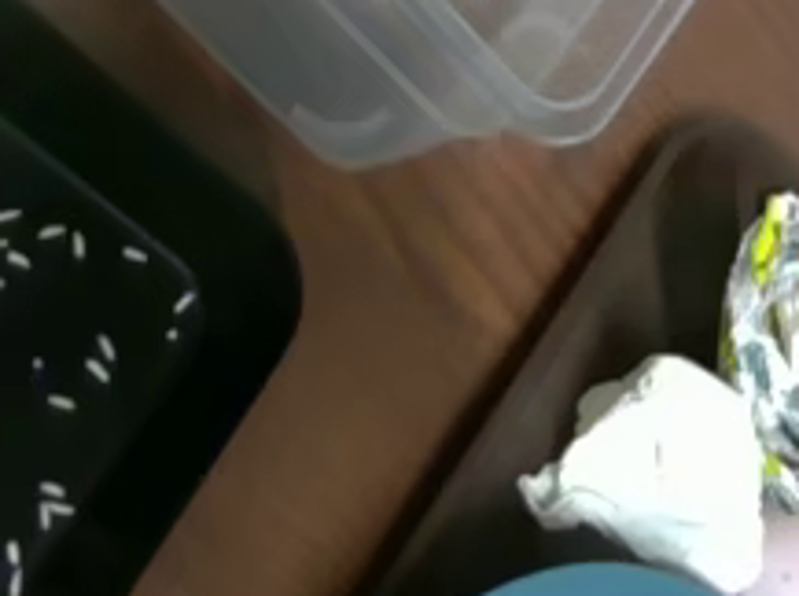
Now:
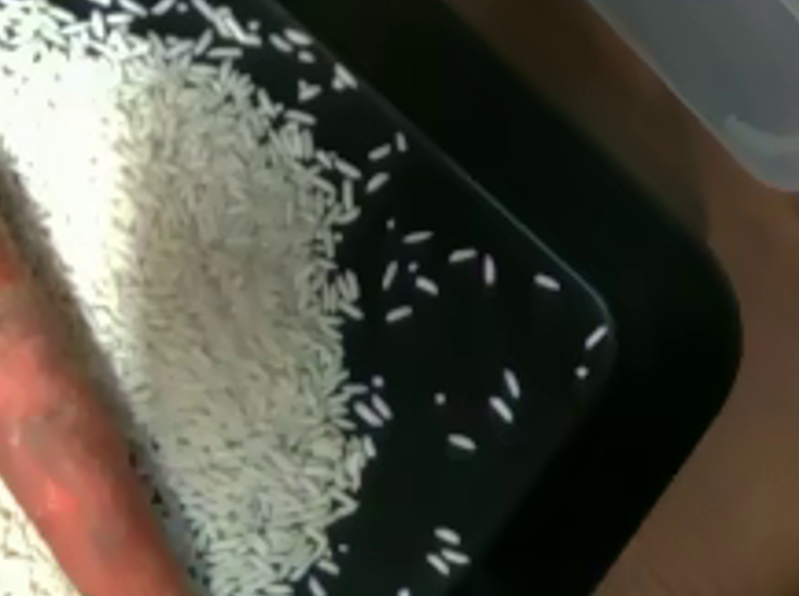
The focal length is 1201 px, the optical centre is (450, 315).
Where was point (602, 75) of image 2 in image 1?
[178, 70]
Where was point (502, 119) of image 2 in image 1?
[78, 103]
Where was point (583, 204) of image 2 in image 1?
[159, 179]
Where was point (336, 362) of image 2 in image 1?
out of view
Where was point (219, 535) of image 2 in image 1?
out of view
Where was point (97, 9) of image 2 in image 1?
out of view
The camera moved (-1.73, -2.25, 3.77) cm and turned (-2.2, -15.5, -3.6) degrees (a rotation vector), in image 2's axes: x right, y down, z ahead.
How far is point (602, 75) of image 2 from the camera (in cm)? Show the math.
Match in image 1: (178, 70)
Lens distortion: small
Corrected for the turn = (178, 70) rotated by (2.2, 15.5, 3.6) degrees = (523, 21)
Parallax in x = 523 - 602 = -79 px
Pixels from centre = 523 - 450 = 73 px
Depth = (focal length × move right - pixels from centre × move ahead) / parallax = (1201 × (-1.73) - 73 × 3.77) / (-79) = (-2077.73 - 275.21) / (-79) = -2352.94 / (-79) = 29.8 cm
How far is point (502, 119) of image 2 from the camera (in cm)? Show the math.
Match in image 1: (78, 103)
Lens distortion: small
Corrected for the turn = (78, 103) rotated by (2.2, 15.5, 3.6) degrees = (427, 53)
Parallax in x = 427 - 502 = -75 px
Pixels from centre = 427 - 450 = -23 px
Depth = (focal length × move right - pixels from centre × move ahead) / parallax = (1201 × (-1.73) - (-23) × 3.77) / (-75) = (-2077.73 - (-86.71)) / (-75) = -1991.02 / (-75) = 26.5 cm
